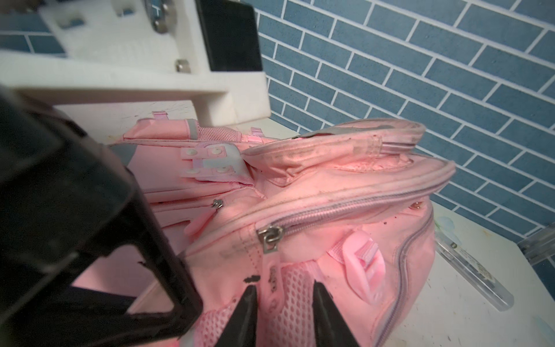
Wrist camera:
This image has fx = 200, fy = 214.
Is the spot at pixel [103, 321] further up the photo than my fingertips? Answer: no
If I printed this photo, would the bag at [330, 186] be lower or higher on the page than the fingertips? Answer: higher
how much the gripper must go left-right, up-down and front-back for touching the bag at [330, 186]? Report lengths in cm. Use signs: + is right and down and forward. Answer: (+3.1, -3.2, +4.2)
